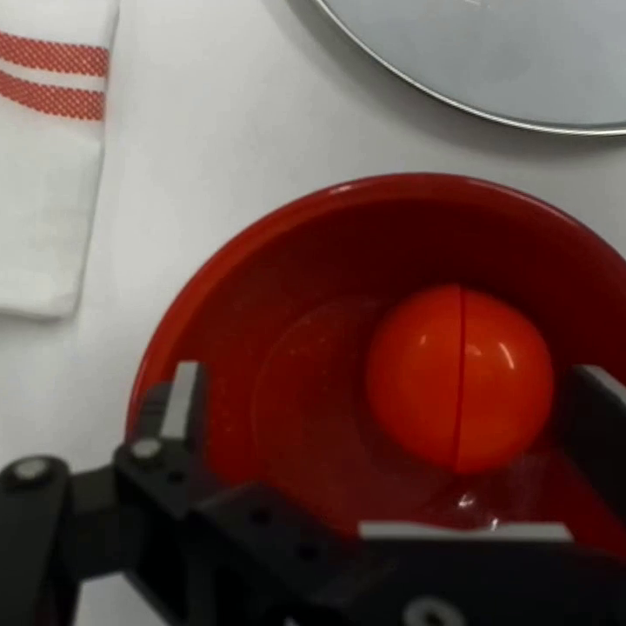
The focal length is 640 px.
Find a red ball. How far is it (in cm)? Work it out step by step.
Pixel: (461, 379)
Endpoints: (420, 456), (498, 301)
Size in the image = sqrt((498 - 420)^2 + (456 - 301)^2) = 174 px
Actual size: about 5.4 cm
Depth = focal length * actual size / size in the image = 640 * 5.4 / 174 = 19.9 cm
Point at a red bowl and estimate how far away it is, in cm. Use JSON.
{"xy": [276, 311], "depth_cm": 22.0}
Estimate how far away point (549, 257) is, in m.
0.18
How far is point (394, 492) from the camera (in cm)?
23.6
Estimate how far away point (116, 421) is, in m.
0.24
